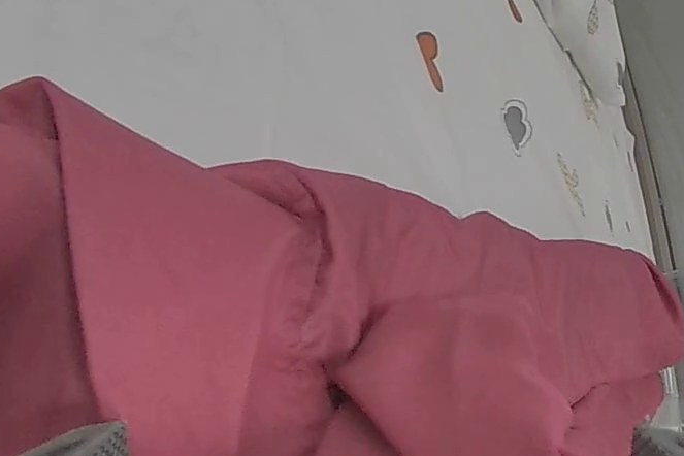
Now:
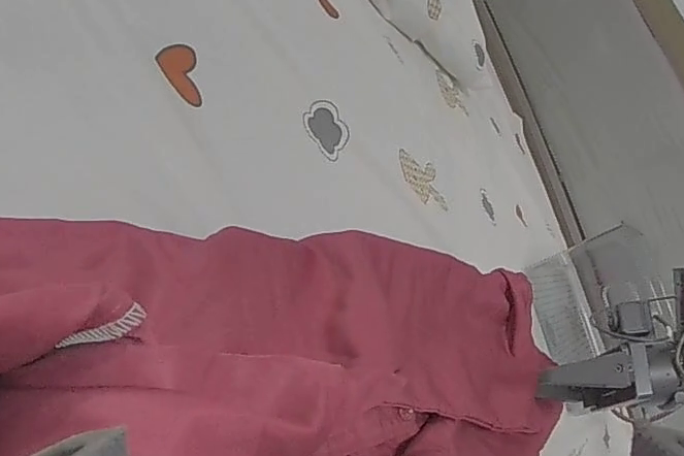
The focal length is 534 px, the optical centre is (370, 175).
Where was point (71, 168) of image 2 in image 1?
[371, 133]
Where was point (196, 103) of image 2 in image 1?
[439, 88]
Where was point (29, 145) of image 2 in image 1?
[345, 108]
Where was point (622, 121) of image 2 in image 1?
out of view
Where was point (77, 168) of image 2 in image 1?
[376, 134]
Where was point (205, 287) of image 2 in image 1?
[472, 255]
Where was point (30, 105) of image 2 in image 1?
[343, 71]
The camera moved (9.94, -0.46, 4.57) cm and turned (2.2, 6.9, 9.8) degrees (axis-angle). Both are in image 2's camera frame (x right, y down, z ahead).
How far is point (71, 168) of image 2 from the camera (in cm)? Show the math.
Match in image 1: (371, 133)
Lens distortion: too large to triangulate
Estimated depth ~ 21.9 cm
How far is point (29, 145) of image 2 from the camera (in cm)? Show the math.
Match in image 1: (345, 108)
Lens distortion: too large to triangulate
Estimated depth ~ 20.5 cm
